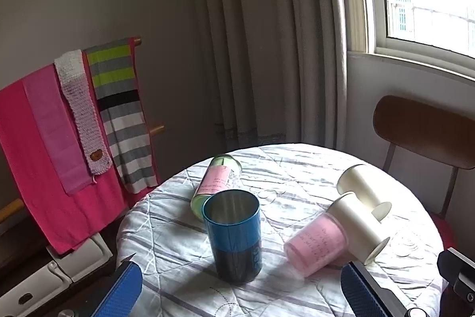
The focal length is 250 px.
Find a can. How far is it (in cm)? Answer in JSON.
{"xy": [221, 175], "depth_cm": 41.6}
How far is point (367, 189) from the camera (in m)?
0.347
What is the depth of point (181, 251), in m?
0.362
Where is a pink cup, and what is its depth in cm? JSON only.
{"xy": [321, 240], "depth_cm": 28.4}
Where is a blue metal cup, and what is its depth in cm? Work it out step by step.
Position in the image: (230, 213)
Edge pixels: (226, 190), (249, 281)
Size in the image = √((249 - 226)² + (281 - 190)²) = 94 px
Physical size ≈ 12.0 cm
Distance from the camera = focal length × physical size / size in the image = 250 × 12.0 / 94 = 31.9 cm
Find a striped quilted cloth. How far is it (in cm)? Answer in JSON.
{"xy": [111, 62], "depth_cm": 84.4}
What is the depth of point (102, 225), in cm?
103.9
